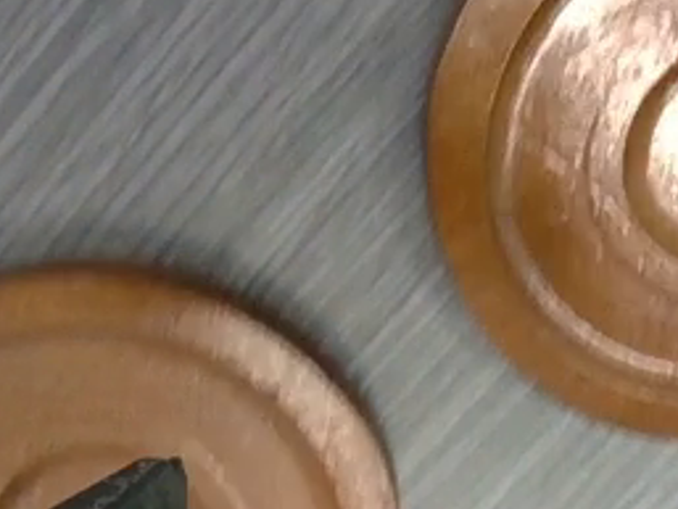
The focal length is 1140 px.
What's the camera's distance to point (312,404)?
a. 7.5 cm b. 12.5 cm c. 20.7 cm d. 4.5 cm
c
Estimate how far from the lens point (225,415) is.
a. 32.1 cm b. 20.9 cm
b
Let me know the depth of point (629,441).
a. 37.7 cm b. 22.0 cm
b
distance from point (249,291) to point (455,301)?
a. 22.3 cm b. 6.8 cm c. 12.3 cm d. 3.8 cm
d
the depth at point (249,291)?
a. 12.5 cm b. 21.1 cm c. 7.4 cm d. 35.5 cm
b
